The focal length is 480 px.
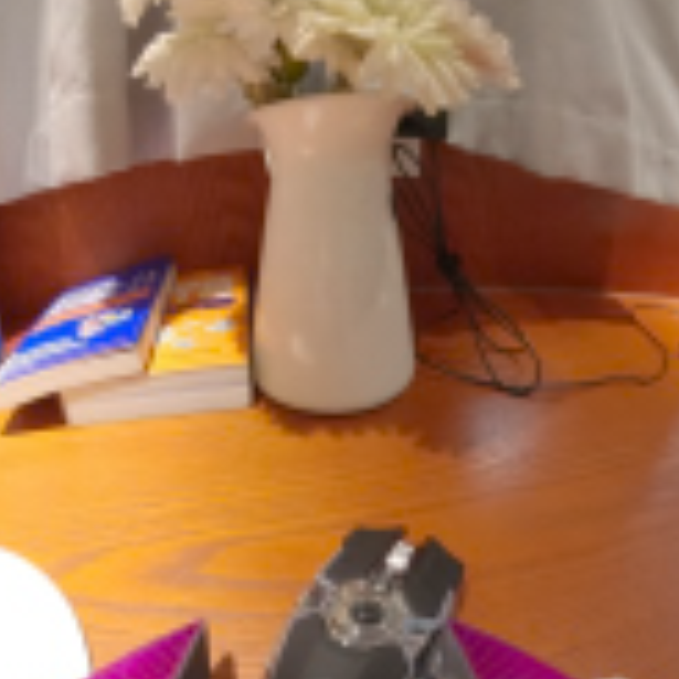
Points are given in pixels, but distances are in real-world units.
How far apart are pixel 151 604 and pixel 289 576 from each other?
0.243 feet

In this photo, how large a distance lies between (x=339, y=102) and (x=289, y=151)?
2.03 inches

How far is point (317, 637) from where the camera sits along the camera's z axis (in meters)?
0.159

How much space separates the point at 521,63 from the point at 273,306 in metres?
0.301

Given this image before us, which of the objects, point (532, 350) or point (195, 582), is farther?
point (532, 350)

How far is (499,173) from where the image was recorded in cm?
53.0

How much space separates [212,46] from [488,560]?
32.7 centimetres

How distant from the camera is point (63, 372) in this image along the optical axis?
0.319 meters

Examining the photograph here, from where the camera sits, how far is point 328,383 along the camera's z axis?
33.8cm

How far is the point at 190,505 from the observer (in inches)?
10.57

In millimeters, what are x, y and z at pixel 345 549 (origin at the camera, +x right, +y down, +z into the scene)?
(3, 97, 211)

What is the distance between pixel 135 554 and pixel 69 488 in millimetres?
86

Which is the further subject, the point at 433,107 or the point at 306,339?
the point at 306,339

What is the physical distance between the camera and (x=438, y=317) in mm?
511

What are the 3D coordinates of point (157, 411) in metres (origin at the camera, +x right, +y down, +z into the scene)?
(-0.139, 0.051, 0.348)

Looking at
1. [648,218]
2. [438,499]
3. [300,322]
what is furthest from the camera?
[648,218]

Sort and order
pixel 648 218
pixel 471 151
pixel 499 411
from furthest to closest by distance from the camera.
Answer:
pixel 648 218
pixel 471 151
pixel 499 411

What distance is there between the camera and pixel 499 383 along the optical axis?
384 millimetres

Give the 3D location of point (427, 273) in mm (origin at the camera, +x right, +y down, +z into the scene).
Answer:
(104, -82, 569)

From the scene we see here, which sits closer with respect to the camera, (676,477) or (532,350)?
(676,477)

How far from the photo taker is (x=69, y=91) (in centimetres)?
27.8

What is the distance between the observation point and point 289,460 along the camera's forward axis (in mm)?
305

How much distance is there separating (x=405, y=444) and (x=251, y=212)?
31.8 cm
